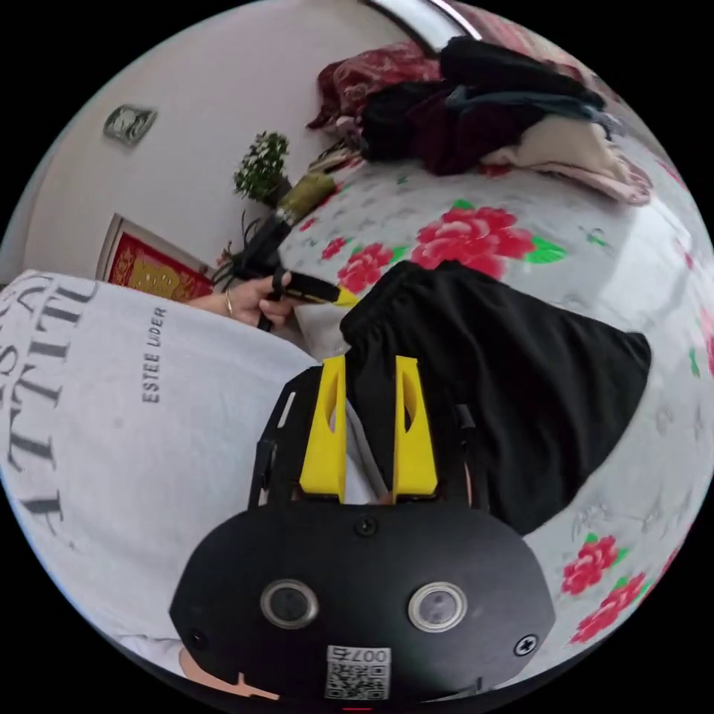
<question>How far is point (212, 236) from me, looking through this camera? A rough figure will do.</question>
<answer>Judging by eye, point (212, 236) is 49 in from the camera.</answer>
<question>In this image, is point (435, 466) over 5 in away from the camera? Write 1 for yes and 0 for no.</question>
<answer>0</answer>
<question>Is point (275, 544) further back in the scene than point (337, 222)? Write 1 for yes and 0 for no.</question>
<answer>0</answer>
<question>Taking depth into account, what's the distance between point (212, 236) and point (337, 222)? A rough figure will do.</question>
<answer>The direct distance between point (212, 236) and point (337, 222) works out to 54 in.</answer>
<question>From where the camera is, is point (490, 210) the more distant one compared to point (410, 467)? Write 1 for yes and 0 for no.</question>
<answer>1</answer>
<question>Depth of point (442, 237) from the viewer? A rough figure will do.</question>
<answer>From the lens, point (442, 237) is about 14 in away.</answer>
